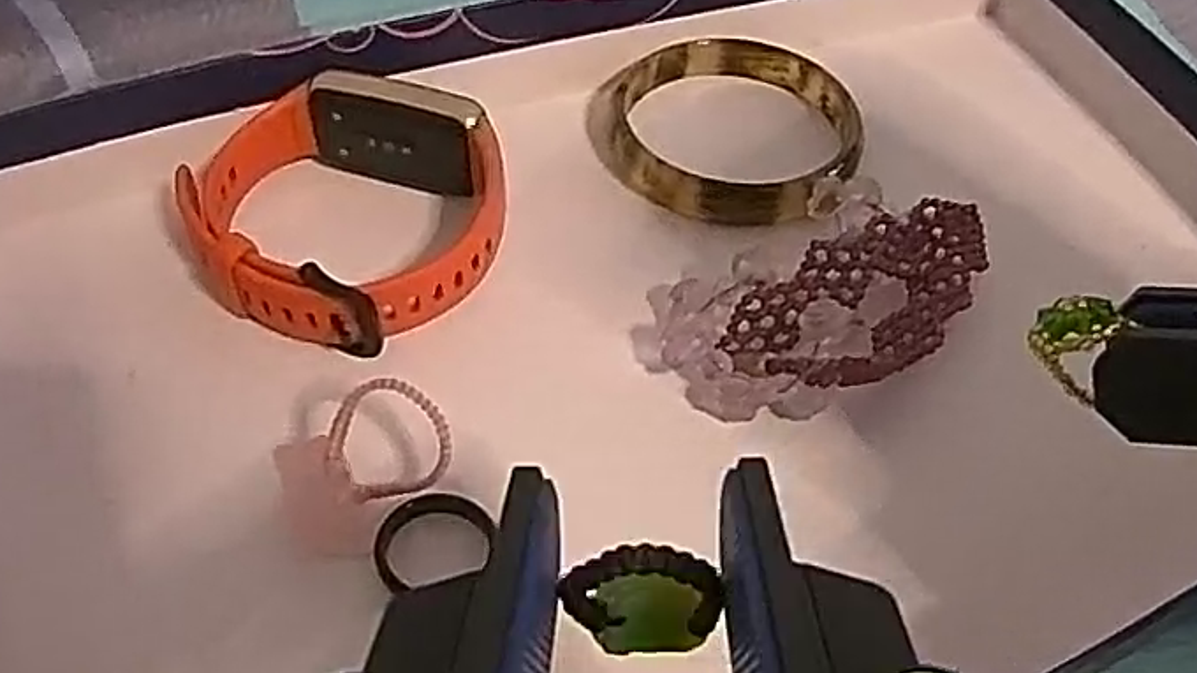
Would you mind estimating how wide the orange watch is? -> Maybe 68 millimeters.
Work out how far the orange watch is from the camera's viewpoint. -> Roughly 236 millimeters.
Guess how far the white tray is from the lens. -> About 169 millimeters from the camera.
